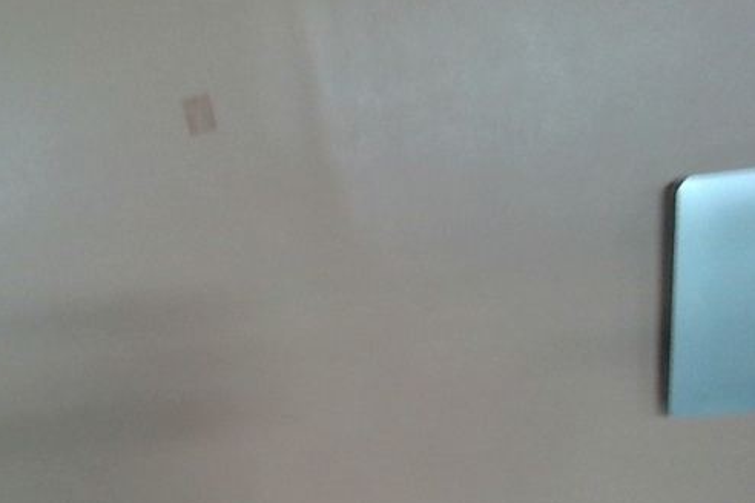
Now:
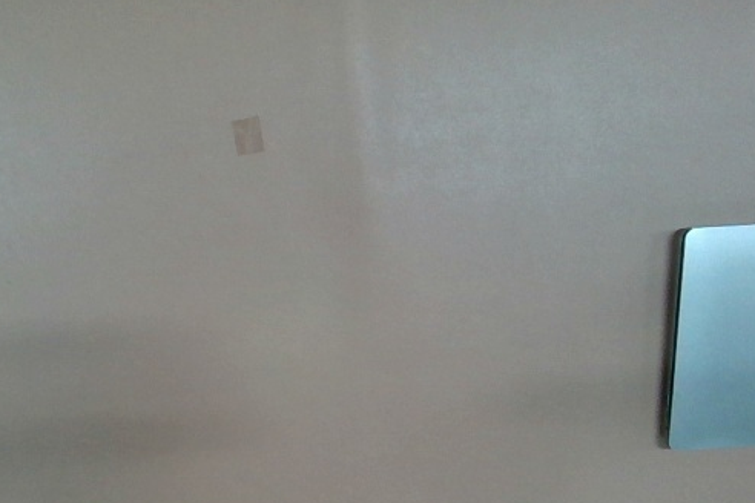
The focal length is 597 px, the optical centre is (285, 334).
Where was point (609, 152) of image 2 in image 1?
[590, 102]
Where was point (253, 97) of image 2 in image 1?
[202, 73]
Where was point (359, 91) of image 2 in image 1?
[313, 57]
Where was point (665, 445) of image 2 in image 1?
[666, 412]
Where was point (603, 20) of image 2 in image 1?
out of view
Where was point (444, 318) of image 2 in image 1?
[421, 292]
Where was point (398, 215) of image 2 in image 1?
[364, 187]
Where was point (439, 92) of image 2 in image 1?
[399, 51]
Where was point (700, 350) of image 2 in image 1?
[700, 309]
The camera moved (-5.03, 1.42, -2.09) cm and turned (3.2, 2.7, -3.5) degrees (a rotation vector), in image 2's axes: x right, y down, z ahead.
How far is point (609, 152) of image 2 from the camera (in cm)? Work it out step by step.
Same point in image 1: (590, 102)
Lens distortion: small
Without the rotation = (590, 102) rotated by (-3.2, -2.7, 3.5) degrees = (562, 162)
Disparity in x = 562 - 609 = -47 px
Pixels from centre = 562 - 285 = 277 px
Depth = (focal length * move right - pixels from centre * move ahead) / disparity = (597 * (-5.03) - 277 * (-2.09)) / (-47) = (-3002.91 - (-578.93)) / (-47) = -2423.98 / (-47) = 51.6 cm
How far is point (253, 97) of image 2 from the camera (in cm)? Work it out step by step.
Same point in image 1: (202, 73)
Lens distortion: small
Without the rotation = (202, 73) rotated by (-3.2, -2.7, 3.5) degrees = (190, 105)
Disparity in x = 190 - 253 = -63 px
Pixels from centre = 190 - 285 = -95 px
Depth = (focal length * move right - pixels from centre * move ahead) / disparity = (597 * (-5.03) - (-95) * (-2.09)) / (-63) = (-3002.91 - 198.55) / (-63) = -3201.46 / (-63) = 50.8 cm
